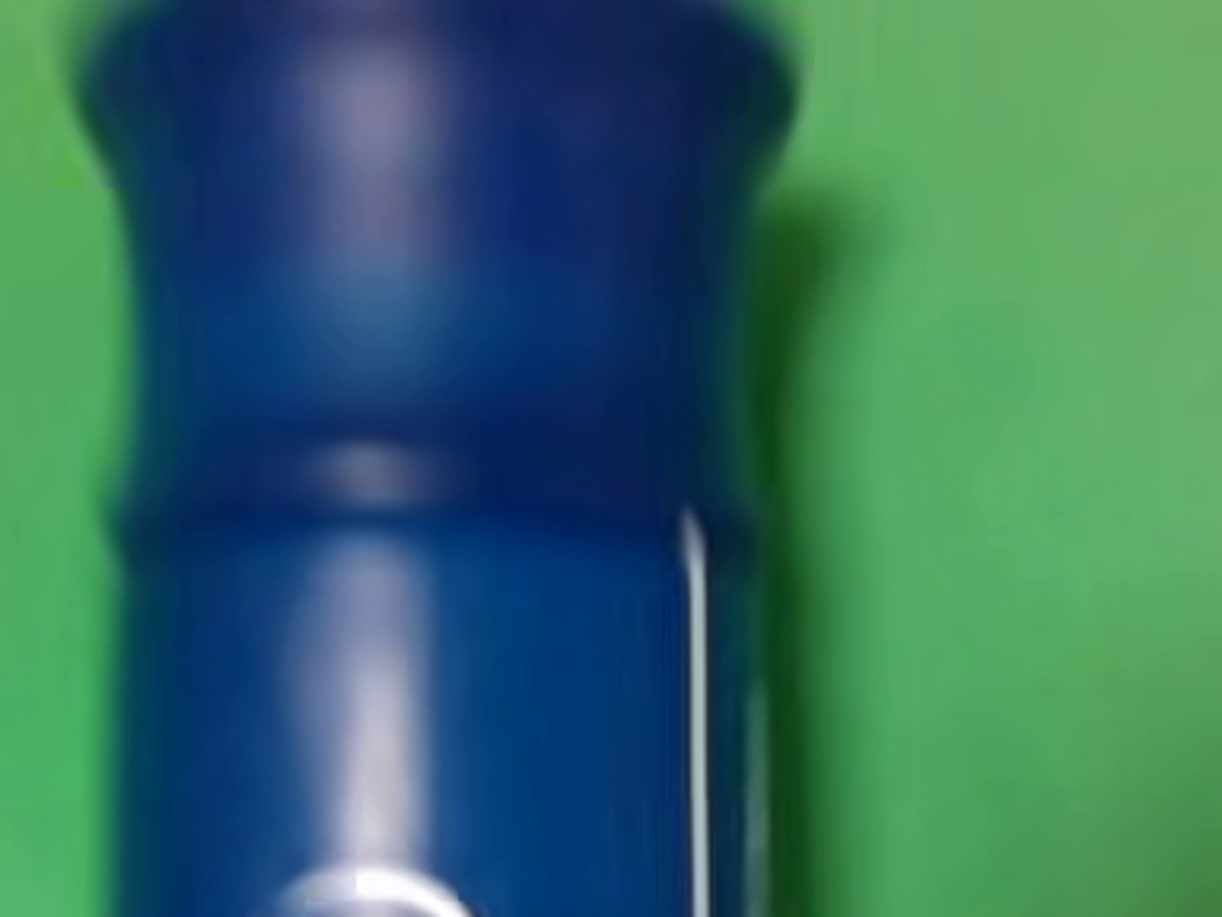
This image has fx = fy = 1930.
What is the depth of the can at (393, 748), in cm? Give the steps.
Physical span ~ 4.4 cm
Opposite edges: (116, 748), (755, 748)
Span in pixels = 755 - 116 = 639 px
Distance = focal length * physical span / span in pixels = 1930 * 4.4 / 639 = 13.3 cm
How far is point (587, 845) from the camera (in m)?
0.12
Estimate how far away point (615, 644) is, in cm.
12.6
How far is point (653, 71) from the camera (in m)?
0.13
